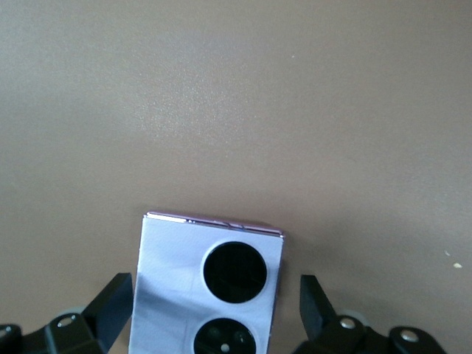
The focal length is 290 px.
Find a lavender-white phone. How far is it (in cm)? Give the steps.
Location: (207, 283)
Edge pixels: (136, 281), (275, 297)
Apparent size = √((275 - 136)² + (297 - 281)²) = 140 px
Physical size ≈ 7.2 cm
Distance = focal length · physical size / apparent size = 290 · 7.2 / 140 = 14.9 cm
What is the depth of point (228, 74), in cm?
16.0
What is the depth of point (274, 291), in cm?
14.5
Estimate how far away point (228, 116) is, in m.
0.161
